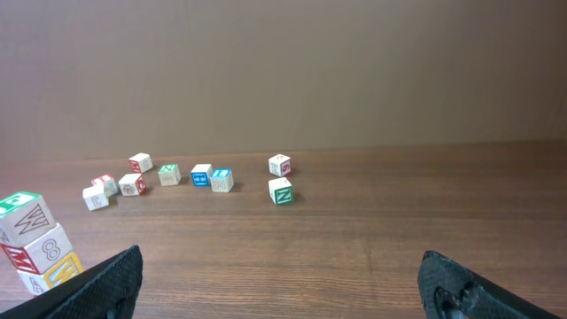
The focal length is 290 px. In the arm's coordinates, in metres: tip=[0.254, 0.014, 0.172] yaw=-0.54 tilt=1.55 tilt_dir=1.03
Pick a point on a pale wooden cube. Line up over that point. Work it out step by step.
Pale wooden cube: pixel (27, 218)
Going straight down, the gripper lands: below the image
Offset right in the image ≈ -0.201 m
Offset up in the image ≈ 0.107 m
Image right, in the arm's axes = (cos(yaw), sin(yaw)) = (cos(-0.54), sin(-0.54)) = (0.858, -0.514)
Image up, in the arm's axes = (-sin(yaw), cos(yaw)) = (0.514, 0.858)
Move = offset right · image right + offset up · image up = -0.201 · (0.858, -0.514) + 0.107 · (0.514, 0.858) = (-0.117, 0.195) m
Target = tip + move = (0.254, 0.014) + (-0.117, 0.195) = (0.137, 0.209) m
Distance to move = √((-0.117)² + 0.195²) = 0.227 m
Lined up before the move (within 0.02 m)? 0.227 ≥ 0.02, so no
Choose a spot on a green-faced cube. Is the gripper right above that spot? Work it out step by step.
Green-faced cube: pixel (280, 186)
Going straight down, the gripper lands: below the image
Offset right in the image ≈ -0.013 m
Offset up in the image ≈ 0.316 m
Image right, in the arm's axes = (cos(yaw), sin(yaw)) = (cos(-0.54), sin(-0.54)) = (0.858, -0.514)
Image up, in the arm's axes = (-sin(yaw), cos(yaw)) = (0.514, 0.858)
Move = offset right · image right + offset up · image up = -0.013 · (0.858, -0.514) + 0.316 · (0.514, 0.858) = (0.151, 0.278) m
Target = tip + move = (0.254, 0.014) + (0.151, 0.278) = (0.405, 0.292) m
Distance to move = √(0.151² + 0.278²) = 0.316 m
Lined up (within 0.02 m)? 0.316 ≥ 0.02, so no
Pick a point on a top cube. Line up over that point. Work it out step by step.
Top cube: pixel (280, 162)
Going straight down, the gripper lands: below the image
Offset right in the image ≈ -0.014 m
Offset up in the image ≈ 0.401 m
Image right, in the arm's axes = (cos(yaw), sin(yaw)) = (cos(-0.54), sin(-0.54)) = (0.858, -0.514)
Image up, in the arm's axes = (-sin(yaw), cos(yaw)) = (0.514, 0.858)
Move = offset right · image right + offset up · image up = -0.014 · (0.858, -0.514) + 0.401 · (0.514, 0.858) = (0.194, 0.351) m
Target = tip + move = (0.254, 0.014) + (0.194, 0.351) = (0.448, 0.365) m
Distance to move = √(0.194² + 0.351²) = 0.401 m
Lined up before the move (within 0.02 m)? 0.401 ≥ 0.02, so no
